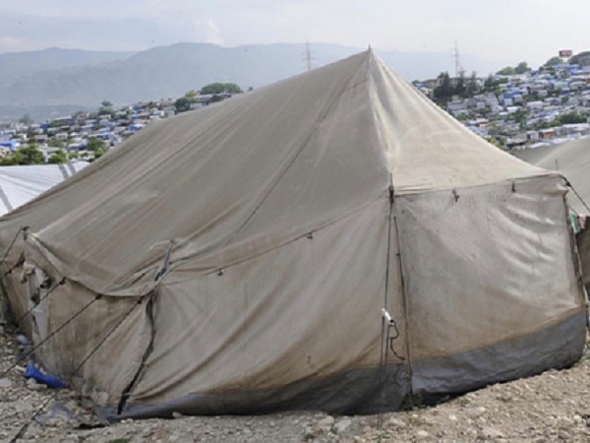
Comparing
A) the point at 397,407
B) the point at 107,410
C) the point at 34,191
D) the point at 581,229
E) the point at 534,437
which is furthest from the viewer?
the point at 34,191

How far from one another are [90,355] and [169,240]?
4.33 ft

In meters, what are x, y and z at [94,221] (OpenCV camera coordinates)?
(-2.23, 0.01, 8.13)

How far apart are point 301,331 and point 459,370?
126cm

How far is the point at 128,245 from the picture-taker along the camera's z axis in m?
7.31

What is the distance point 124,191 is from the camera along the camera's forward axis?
8.50 m

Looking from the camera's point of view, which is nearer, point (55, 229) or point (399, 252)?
point (399, 252)

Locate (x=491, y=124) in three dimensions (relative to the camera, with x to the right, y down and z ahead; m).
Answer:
(19.06, -9.41, 69.94)

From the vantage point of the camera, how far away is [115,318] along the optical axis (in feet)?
22.3

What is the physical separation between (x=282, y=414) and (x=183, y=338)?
44.5 inches

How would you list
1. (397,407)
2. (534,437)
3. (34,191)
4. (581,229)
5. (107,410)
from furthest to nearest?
(34,191), (581,229), (107,410), (397,407), (534,437)

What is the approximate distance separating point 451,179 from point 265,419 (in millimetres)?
2422

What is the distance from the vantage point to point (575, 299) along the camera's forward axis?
20.4ft

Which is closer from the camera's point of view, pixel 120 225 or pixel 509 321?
pixel 509 321

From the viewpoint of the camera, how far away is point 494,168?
635 centimetres

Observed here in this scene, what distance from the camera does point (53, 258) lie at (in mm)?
8071

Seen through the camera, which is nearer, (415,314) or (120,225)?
(415,314)

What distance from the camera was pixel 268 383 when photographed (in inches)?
218

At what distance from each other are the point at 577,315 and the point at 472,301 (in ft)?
3.99

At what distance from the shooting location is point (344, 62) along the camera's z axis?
24.5 ft

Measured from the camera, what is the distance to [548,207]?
6.25 m

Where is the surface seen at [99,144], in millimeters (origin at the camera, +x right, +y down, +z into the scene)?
(-16343, -6469, 61217)

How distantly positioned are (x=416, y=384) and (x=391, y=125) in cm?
238
